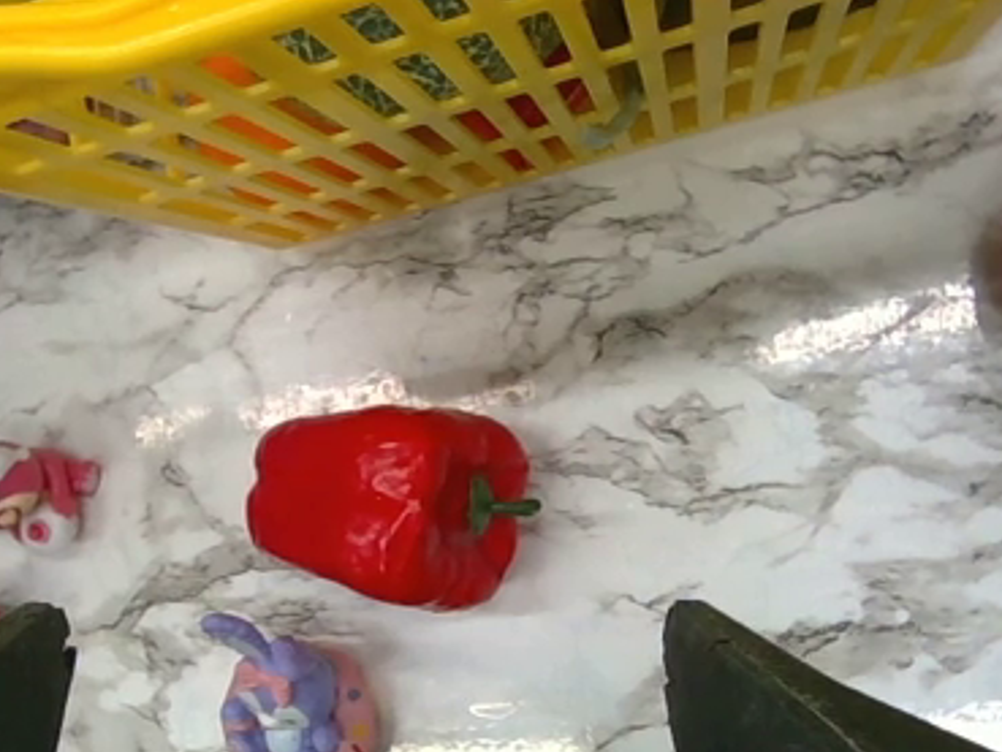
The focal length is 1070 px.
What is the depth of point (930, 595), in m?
0.35
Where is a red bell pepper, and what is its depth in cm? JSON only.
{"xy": [392, 506], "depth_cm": 33.5}
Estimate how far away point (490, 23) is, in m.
0.23
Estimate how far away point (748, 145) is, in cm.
36.8
